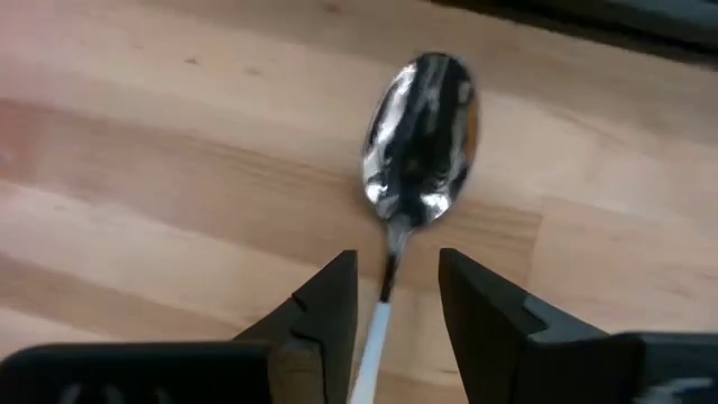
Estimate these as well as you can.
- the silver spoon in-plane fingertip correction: right by 0.3in and up by 1.4in
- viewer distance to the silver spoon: 4.3in
